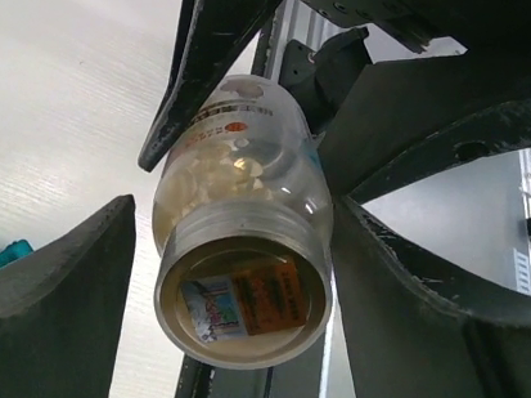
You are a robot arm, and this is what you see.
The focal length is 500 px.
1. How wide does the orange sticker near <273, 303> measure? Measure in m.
0.015 meters
